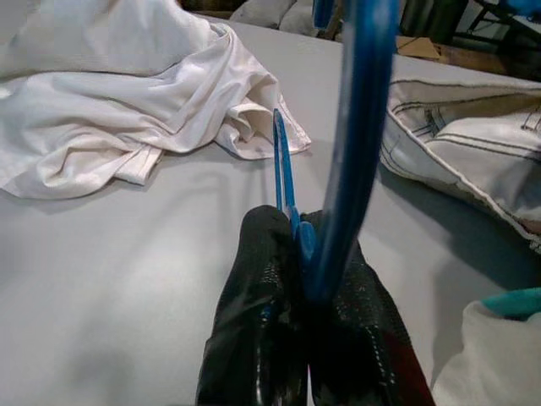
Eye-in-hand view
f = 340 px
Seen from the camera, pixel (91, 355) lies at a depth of 0.154 m.
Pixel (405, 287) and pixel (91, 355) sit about 0.172 m from each other.
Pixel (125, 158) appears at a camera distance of 0.253 m.
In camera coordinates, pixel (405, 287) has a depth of 0.207 m.
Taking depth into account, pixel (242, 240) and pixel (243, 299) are 0.020 m apart.
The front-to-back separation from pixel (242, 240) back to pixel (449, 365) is 0.089 m.
